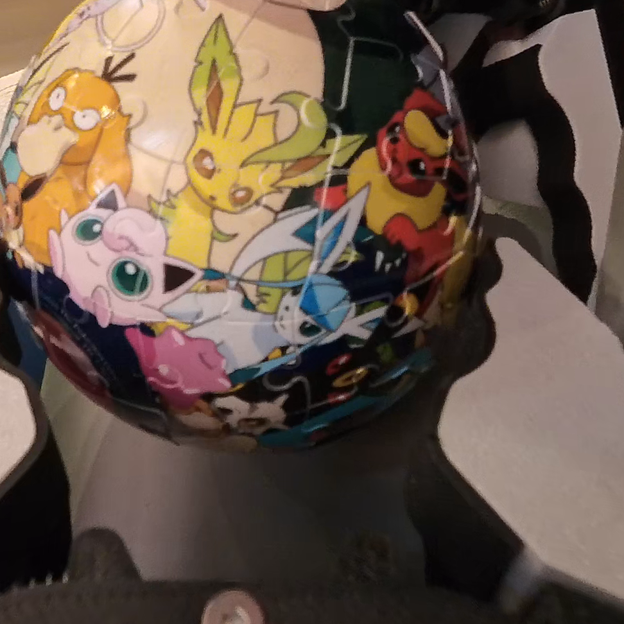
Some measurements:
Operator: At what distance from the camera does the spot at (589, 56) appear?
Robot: About 17.9 centimeters.
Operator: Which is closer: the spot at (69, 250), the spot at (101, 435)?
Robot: The spot at (69, 250).
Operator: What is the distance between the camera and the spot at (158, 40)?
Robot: About 8.5 centimeters.
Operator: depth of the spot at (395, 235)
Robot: About 9.7 centimeters.
